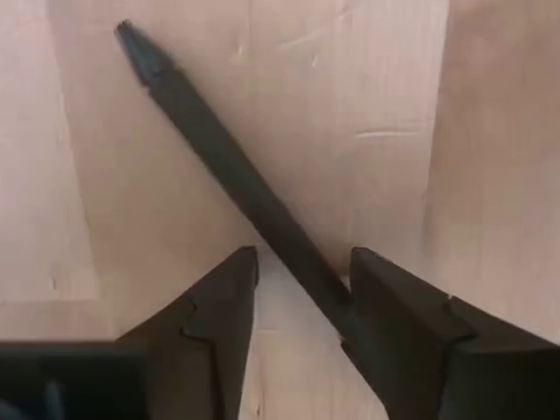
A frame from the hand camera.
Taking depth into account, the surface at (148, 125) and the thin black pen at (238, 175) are 0.9 inches apart.
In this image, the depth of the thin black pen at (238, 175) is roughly 3.3 inches.
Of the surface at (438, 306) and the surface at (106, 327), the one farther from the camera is the surface at (106, 327).
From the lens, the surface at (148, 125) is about 3.2 inches away.
